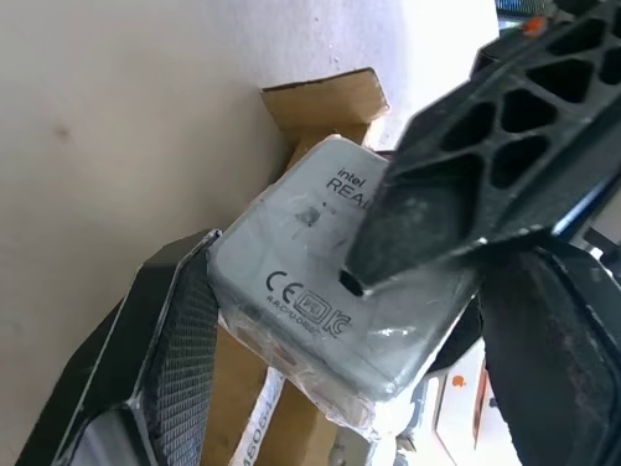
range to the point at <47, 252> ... 120 millimeters
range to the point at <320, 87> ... 174 millimeters
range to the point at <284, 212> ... 95 millimeters
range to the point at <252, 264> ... 90 millimeters
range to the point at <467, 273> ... 85 millimeters
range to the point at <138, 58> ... 142 millimeters
